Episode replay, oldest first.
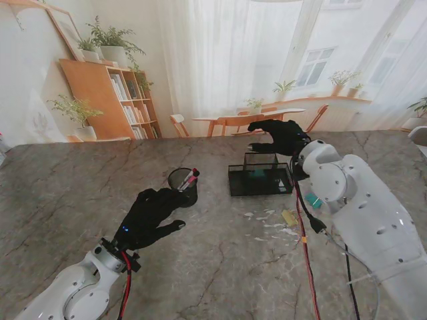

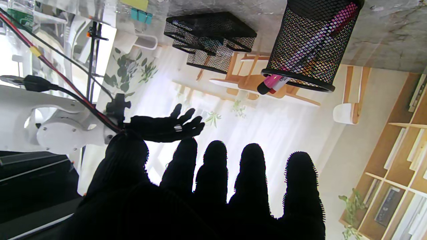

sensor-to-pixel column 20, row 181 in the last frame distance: 2463 mm
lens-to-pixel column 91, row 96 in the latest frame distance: 1252 mm
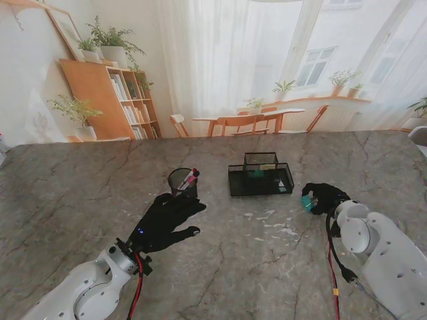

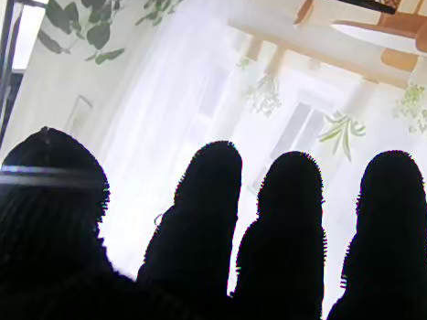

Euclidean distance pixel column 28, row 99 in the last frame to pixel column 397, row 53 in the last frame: 997 mm
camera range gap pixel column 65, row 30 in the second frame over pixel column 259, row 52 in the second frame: 764 mm
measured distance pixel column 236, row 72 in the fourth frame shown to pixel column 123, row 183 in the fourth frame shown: 343 mm
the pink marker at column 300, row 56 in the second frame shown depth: 207 mm
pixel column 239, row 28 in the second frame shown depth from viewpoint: 357 mm
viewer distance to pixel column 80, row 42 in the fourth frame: 1241 mm
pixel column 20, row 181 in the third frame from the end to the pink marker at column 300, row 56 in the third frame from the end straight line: 3623 mm
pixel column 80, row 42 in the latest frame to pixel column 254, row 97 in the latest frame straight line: 603 mm
